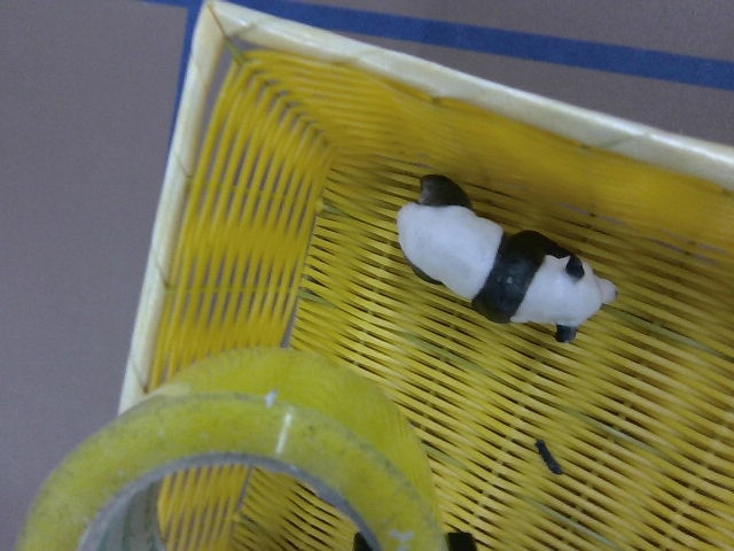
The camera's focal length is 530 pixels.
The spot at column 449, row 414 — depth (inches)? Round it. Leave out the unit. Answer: 10
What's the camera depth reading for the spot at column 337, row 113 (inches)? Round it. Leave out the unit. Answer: 8
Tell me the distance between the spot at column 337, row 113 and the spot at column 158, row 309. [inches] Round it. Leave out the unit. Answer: 4
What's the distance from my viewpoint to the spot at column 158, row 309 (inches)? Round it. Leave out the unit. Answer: 9
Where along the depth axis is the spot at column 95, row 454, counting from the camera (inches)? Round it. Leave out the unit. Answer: 4
